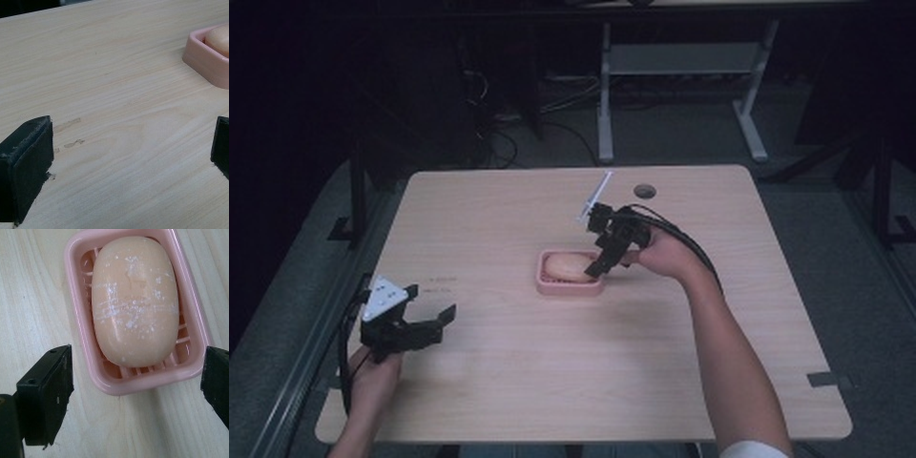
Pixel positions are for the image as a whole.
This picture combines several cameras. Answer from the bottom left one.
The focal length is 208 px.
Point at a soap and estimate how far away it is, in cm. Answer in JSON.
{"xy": [135, 301], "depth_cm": 13.0}
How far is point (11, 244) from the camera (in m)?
0.19
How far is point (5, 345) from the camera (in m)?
0.18
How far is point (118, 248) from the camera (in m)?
0.14
